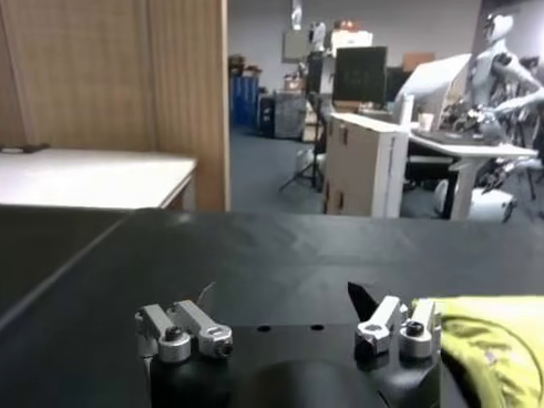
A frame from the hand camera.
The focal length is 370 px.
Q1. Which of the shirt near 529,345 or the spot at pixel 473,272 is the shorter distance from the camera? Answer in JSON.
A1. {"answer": "shirt near 529,345"}

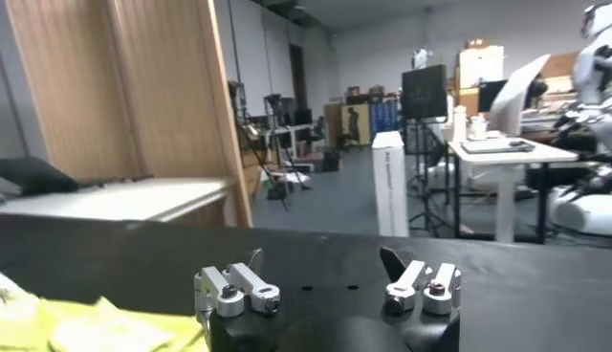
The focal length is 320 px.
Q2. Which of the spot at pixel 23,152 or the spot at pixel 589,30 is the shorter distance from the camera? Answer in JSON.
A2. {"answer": "spot at pixel 589,30"}

